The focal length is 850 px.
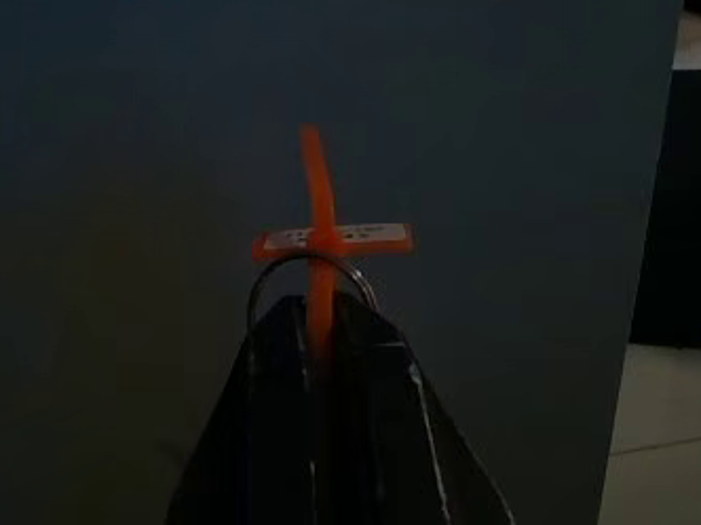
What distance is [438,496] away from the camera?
7.5cm

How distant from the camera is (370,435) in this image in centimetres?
7.9

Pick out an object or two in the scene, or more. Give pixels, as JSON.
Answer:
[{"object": "keys", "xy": [313, 245]}]

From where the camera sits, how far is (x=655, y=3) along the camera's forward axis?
0.465m

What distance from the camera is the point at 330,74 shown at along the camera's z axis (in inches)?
17.70

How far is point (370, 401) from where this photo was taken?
8.3cm

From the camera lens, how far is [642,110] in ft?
1.655

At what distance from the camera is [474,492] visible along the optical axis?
78mm
